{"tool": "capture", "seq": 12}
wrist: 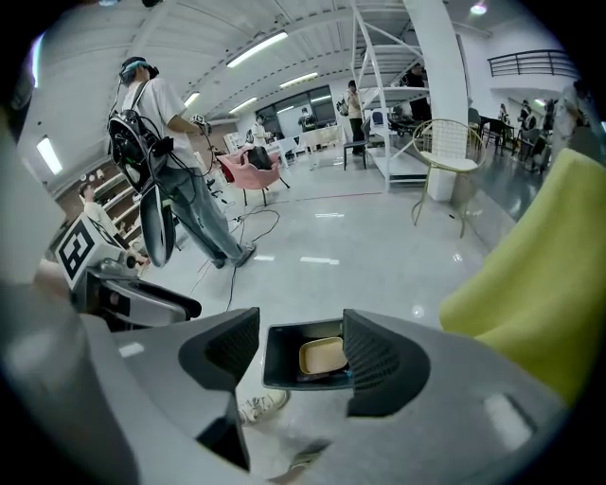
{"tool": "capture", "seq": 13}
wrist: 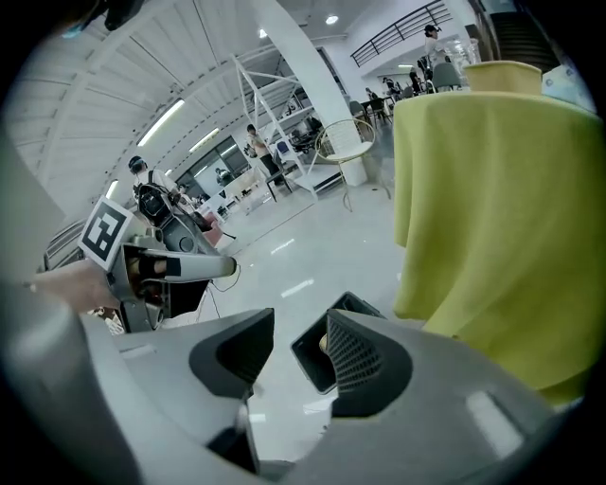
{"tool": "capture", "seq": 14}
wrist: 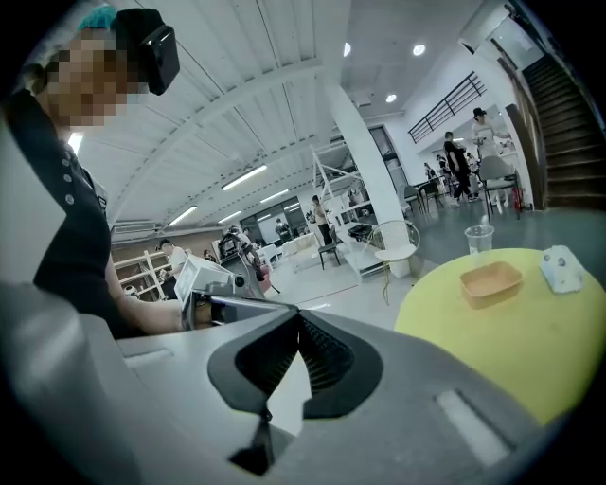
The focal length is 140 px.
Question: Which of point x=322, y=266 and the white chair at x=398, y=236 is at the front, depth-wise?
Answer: the white chair at x=398, y=236

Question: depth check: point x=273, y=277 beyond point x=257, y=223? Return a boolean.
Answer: false

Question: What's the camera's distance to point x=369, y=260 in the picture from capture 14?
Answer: 2.063 m

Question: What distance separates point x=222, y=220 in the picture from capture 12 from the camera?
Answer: 1.016 m

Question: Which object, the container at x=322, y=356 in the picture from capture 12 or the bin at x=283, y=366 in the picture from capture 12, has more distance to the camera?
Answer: the container

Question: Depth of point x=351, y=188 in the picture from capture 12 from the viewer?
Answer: 1.653 m

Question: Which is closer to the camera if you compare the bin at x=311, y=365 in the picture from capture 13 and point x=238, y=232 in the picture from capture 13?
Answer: the bin at x=311, y=365 in the picture from capture 13

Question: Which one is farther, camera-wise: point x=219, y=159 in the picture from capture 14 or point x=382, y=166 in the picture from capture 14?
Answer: point x=219, y=159 in the picture from capture 14

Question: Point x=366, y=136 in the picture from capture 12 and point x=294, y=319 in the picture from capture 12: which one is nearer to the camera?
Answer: point x=294, y=319 in the picture from capture 12

